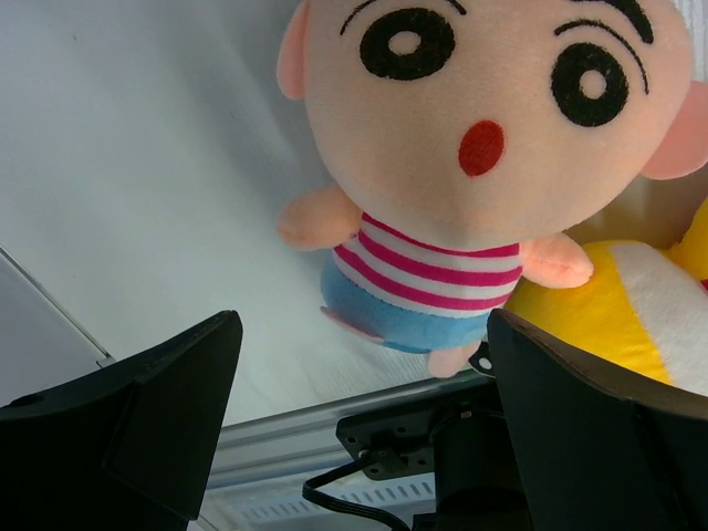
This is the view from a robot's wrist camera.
From this vantage point, how far off is the doll at (465, 144)? The camera sees the doll at (465, 144) at a depth of 11.2 cm.
Distance between the point at (166, 217) and the doll at (465, 144) please The distance from the point at (166, 217) to the doll at (465, 144) is 19.3 cm.
Depth difference? the point at (403, 108) vs. the point at (579, 396). Relative to the point at (579, 396), the point at (403, 108) is further back by 2.7 cm.
The point at (366, 399) is less than 41 cm from camera, true? True or false? true
